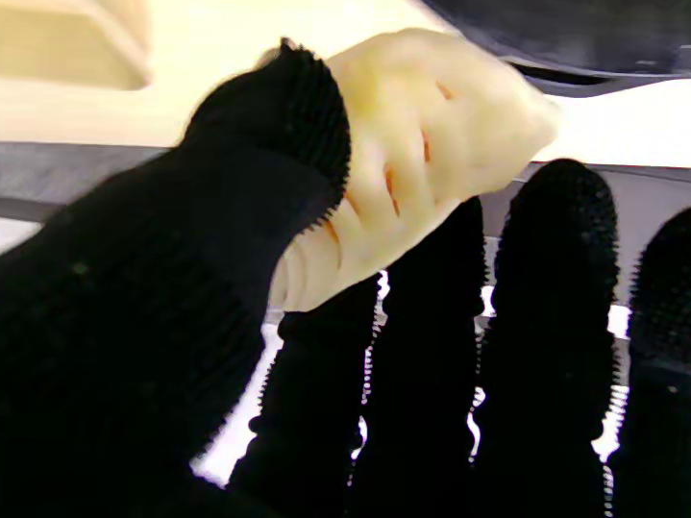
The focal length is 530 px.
Let me know the depth of the spot at (209, 58). A rough figure will do. Don't use digits.
Thirty-one centimetres
How far is the spot at (346, 484) from me, looking through this camera? A rough figure will do. Don't use digits.
Eleven centimetres
distance from camera to the spot at (659, 164)? A rough figure will do. Don't use digits.
Thirty-nine centimetres
Between the spot at (15, 193) and the spot at (209, 58), what's the distance? A rough figure will do. Don't use digits.
Thirty-four centimetres
